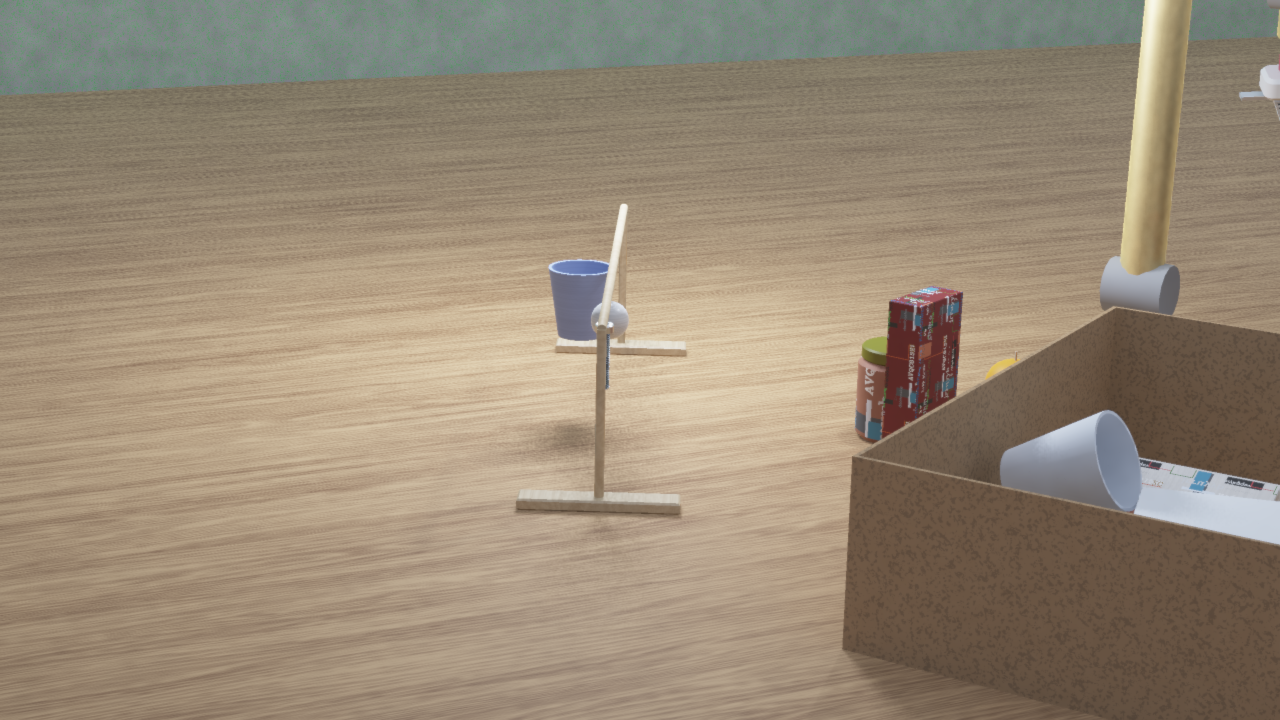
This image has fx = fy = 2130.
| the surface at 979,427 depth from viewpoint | 1.95 m. |
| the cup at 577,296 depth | 2.30 m. |
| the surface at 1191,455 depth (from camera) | 2.21 m. |
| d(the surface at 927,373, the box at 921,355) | 0.03 m. |
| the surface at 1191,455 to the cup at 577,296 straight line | 0.67 m. |
